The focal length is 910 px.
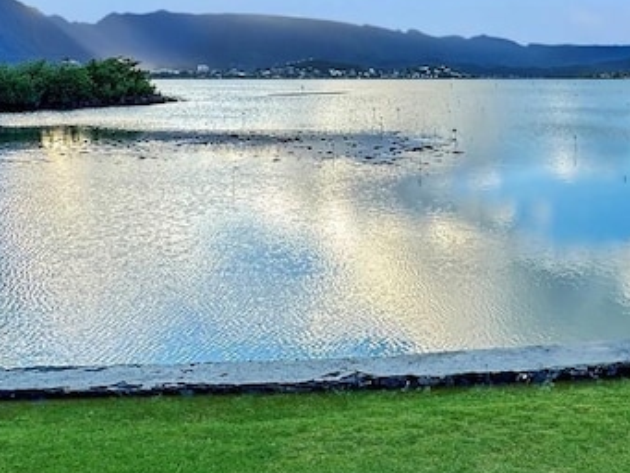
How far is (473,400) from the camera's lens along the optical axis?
513 cm

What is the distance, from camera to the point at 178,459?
4.24 meters

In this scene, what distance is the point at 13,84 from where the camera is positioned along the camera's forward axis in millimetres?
50985

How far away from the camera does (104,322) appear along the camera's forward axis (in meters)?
8.87

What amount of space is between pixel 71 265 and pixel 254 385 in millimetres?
6753

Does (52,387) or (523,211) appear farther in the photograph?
(523,211)

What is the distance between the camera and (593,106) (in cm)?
6158

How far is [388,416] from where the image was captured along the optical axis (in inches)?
192

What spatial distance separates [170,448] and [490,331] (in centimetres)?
484

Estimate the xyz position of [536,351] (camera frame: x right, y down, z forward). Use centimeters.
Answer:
(141, 74, 584)

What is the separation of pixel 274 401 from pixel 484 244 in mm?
8170

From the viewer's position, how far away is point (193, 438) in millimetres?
4518

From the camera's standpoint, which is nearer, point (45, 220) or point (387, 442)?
point (387, 442)

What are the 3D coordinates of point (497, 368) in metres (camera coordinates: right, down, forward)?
(1.10, 0.80, 5.51)

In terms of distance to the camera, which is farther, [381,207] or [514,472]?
[381,207]

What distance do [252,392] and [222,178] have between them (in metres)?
15.8

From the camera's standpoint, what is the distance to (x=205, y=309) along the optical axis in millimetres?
9309

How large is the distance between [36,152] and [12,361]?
2062 cm

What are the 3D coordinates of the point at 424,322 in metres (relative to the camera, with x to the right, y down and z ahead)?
(1.05, 0.83, 8.85)

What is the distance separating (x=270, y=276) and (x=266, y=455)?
21.5 ft

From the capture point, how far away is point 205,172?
72.2 ft

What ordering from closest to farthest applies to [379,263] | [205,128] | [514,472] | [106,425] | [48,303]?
[514,472]
[106,425]
[48,303]
[379,263]
[205,128]

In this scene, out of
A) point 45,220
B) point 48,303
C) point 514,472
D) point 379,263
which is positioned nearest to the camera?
point 514,472
